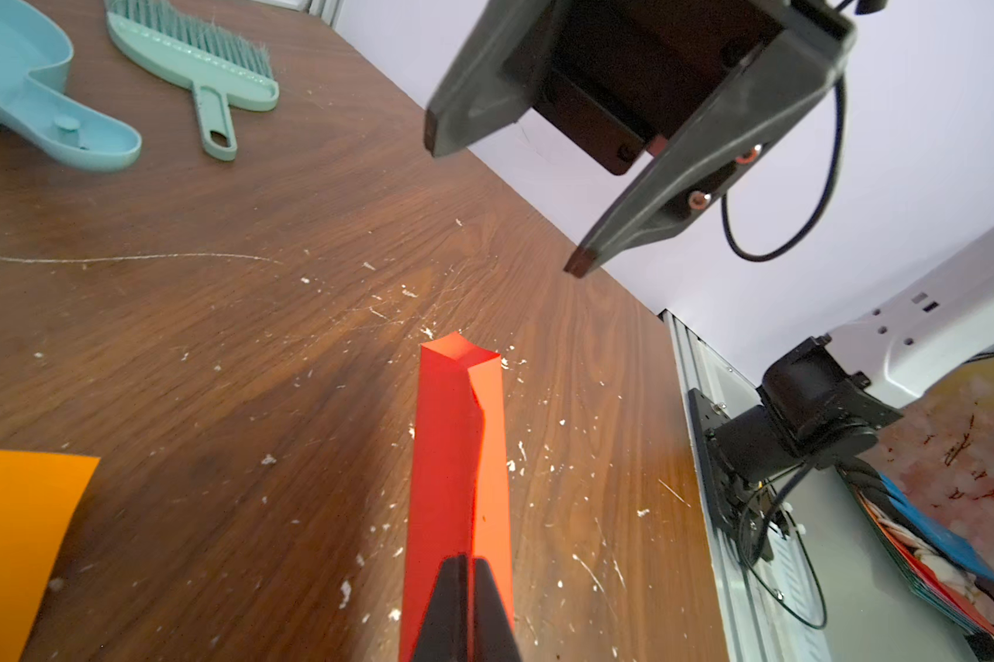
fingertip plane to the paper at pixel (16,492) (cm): 3.2
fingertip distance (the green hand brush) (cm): 41.4
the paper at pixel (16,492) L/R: left
